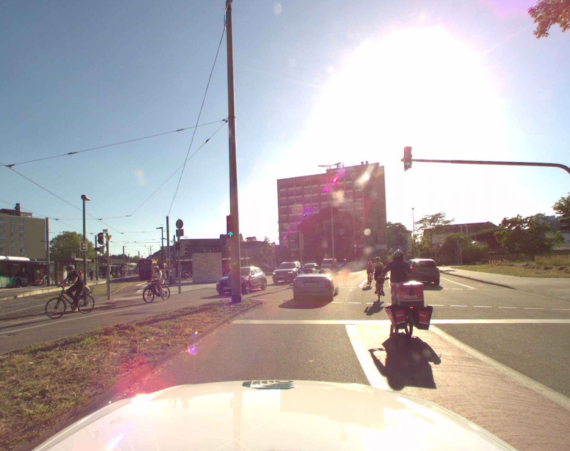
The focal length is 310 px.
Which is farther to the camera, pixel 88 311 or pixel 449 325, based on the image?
pixel 88 311

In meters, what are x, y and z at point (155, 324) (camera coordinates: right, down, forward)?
(-3.12, 2.30, 7.06)

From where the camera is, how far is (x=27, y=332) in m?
7.38

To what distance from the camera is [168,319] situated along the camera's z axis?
24.7 ft

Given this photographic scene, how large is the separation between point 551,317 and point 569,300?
4935 millimetres

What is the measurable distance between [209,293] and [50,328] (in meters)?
10.7

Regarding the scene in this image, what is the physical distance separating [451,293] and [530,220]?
85028mm

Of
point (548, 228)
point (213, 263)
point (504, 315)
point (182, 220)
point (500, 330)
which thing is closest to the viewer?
point (500, 330)

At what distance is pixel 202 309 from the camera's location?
9.17 meters

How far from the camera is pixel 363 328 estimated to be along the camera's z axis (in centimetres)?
729

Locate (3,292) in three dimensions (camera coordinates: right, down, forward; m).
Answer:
(-21.63, 4.94, 22.05)

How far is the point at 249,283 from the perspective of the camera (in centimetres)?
1663

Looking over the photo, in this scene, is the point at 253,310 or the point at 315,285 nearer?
the point at 253,310

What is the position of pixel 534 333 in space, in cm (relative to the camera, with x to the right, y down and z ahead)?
(512, 222, 669)

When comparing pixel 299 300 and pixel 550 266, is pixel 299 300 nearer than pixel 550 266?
Yes

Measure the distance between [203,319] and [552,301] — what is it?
40.8 feet

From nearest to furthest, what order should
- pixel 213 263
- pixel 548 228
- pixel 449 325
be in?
pixel 449 325, pixel 213 263, pixel 548 228

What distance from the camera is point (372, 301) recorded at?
483 inches

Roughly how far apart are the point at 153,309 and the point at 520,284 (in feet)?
62.2

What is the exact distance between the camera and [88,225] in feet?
41.6

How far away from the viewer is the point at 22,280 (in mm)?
29250

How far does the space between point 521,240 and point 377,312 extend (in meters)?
85.7

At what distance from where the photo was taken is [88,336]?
19.2ft
